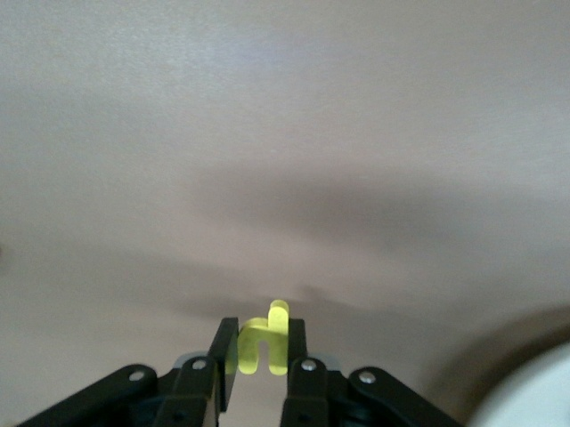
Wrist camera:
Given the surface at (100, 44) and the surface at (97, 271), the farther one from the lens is the surface at (97, 271).
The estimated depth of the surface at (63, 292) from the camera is 204 millimeters.
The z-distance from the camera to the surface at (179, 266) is 196 millimeters.
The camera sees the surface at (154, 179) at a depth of 186 millimeters.
